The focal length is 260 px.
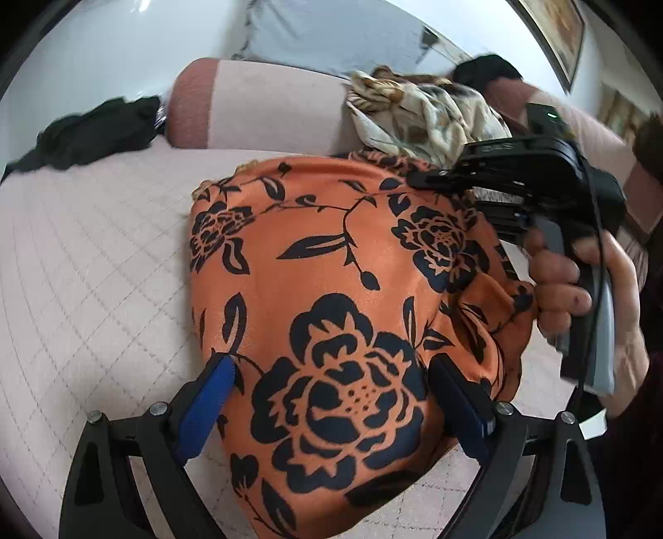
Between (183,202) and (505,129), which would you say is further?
(505,129)

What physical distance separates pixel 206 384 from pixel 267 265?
6.5cm

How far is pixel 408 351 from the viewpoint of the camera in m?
0.101

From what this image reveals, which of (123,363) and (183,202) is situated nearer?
(123,363)

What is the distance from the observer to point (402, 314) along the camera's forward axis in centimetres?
11.0

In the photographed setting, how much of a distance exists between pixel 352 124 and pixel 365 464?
2.023ft

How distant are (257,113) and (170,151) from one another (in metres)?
0.191

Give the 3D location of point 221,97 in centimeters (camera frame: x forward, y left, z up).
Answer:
(37.0, 21.6, 37.4)

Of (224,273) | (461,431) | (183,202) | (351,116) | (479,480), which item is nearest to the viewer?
(479,480)

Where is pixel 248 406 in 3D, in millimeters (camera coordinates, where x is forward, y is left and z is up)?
(93, 34, -50)

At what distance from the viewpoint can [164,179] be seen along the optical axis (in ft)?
0.901

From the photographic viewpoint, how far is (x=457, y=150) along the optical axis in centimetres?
44.9

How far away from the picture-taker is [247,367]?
0.103 metres

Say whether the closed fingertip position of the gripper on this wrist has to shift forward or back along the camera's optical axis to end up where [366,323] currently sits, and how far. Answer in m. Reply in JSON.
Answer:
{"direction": "back", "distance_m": 0.027}

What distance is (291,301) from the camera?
11.0cm

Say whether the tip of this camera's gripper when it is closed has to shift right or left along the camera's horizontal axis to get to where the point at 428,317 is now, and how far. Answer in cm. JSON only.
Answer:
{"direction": "right", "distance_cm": 4.8}

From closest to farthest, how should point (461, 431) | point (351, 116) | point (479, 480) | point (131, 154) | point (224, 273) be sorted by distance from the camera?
point (479, 480) → point (461, 431) → point (224, 273) → point (131, 154) → point (351, 116)

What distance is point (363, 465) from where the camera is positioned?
0.248ft

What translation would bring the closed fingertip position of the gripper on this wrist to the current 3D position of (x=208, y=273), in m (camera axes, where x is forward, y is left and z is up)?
(0.004, 0.070, 0.042)

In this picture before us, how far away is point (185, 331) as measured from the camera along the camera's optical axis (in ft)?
0.497

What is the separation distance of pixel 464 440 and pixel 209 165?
432mm

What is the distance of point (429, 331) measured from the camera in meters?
0.118

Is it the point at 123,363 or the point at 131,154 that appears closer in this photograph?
the point at 123,363

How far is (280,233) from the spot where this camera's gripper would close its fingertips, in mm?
68

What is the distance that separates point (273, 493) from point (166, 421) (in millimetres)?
47

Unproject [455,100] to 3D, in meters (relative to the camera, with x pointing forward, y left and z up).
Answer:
(0.463, -0.319, 0.473)

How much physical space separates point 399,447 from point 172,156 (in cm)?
48.0
